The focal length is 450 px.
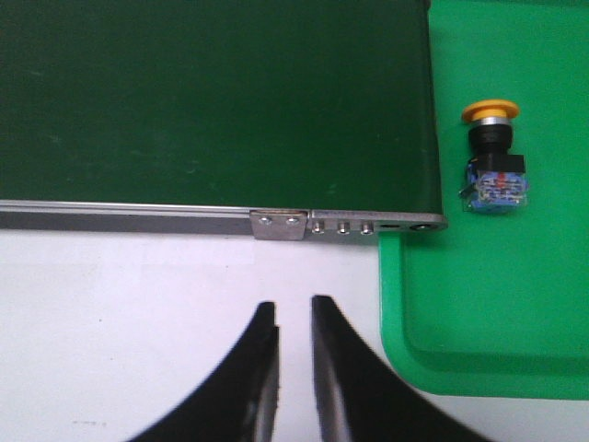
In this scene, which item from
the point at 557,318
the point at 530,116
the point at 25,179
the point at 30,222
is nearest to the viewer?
the point at 25,179

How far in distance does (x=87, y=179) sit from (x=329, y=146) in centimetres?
13.7

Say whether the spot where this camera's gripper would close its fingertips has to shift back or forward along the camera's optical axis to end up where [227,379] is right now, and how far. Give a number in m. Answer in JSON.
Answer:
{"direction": "back", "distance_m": 0.040}

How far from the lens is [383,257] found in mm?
300

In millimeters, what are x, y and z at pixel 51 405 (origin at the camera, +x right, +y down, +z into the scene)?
(-153, 121, 283)

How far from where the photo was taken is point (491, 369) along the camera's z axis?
282mm

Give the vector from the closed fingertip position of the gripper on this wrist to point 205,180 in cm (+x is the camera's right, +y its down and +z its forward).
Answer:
(-5.3, -4.9, 14.0)

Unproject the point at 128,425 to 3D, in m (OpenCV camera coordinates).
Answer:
(-0.105, 0.132, 0.281)

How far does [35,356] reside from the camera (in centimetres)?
29.0

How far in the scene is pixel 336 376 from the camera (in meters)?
0.092

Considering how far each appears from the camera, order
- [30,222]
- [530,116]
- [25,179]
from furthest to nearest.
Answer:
1. [530,116]
2. [30,222]
3. [25,179]

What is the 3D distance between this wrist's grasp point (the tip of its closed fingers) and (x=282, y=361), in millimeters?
190

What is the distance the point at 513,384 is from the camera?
0.900 feet

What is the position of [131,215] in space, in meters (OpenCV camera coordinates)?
(-0.095, 0.003, 0.257)

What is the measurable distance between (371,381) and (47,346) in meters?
0.283

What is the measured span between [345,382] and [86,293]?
266 mm

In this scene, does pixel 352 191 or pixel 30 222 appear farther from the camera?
pixel 30 222

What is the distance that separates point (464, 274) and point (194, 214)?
0.188 m

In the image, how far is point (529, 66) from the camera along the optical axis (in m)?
0.362

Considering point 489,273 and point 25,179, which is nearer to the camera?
point 25,179

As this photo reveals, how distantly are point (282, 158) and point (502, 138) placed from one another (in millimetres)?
159

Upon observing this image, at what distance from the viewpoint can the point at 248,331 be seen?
9.5cm

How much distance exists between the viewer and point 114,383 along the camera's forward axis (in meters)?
0.288

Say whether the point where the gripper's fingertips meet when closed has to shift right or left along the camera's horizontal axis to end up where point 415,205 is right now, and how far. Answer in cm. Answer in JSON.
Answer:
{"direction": "right", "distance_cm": 6.7}

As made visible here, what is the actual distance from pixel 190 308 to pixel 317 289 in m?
0.086

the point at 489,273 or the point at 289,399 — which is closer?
the point at 289,399

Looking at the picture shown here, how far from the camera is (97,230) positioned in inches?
12.17
